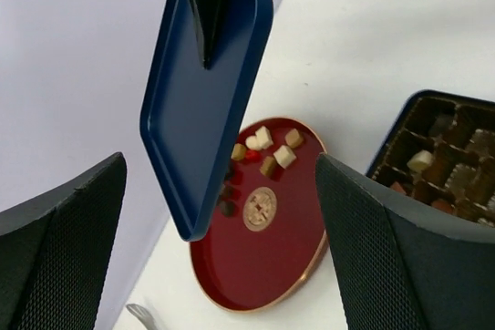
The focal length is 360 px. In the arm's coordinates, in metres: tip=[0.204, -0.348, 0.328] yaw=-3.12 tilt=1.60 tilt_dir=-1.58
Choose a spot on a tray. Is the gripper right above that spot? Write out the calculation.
Tray: pixel (194, 105)
Spot straight below the gripper: (479, 302)
Gap right in the image ≈ -0.077 m
Gap up in the image ≈ 0.116 m
Image right, in the arm's axes = (cos(yaw), sin(yaw)) = (cos(-3.12), sin(-3.12)) = (-1.000, -0.022)
Image up, in the arm's axes = (-sin(yaw), cos(yaw)) = (0.022, -1.000)
Move = gap right × image right + gap up × image up = -0.077 × (-1.000, -0.022) + 0.116 × (0.022, -1.000) = (0.080, -0.114) m
New position = tip + move = (0.204, -0.348) + (0.080, -0.114) = (0.284, -0.462) m
Length of the move = √(0.080² + (-0.114)²) = 0.139 m
Lined up (within 0.02 m)? 0.139 ≥ 0.02, so no
